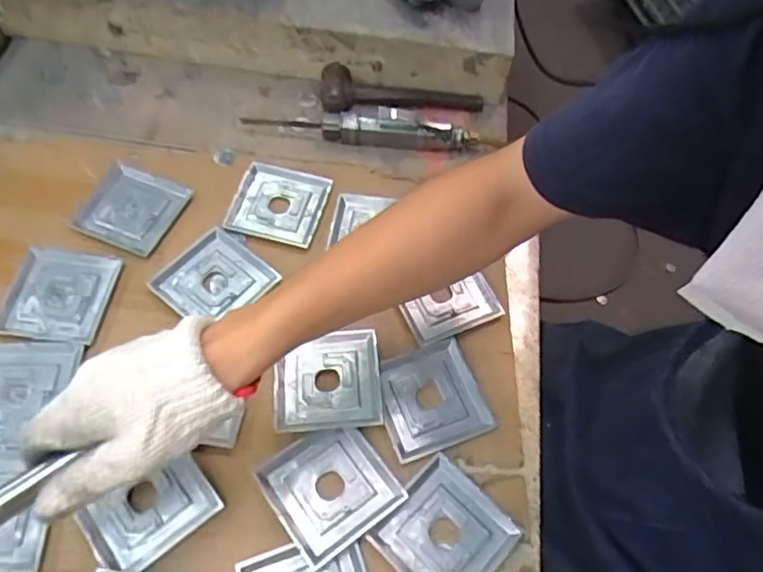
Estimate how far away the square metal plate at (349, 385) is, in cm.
50.5
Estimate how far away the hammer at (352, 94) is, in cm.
67.6
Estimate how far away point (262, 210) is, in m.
0.599
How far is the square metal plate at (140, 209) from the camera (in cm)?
58.7
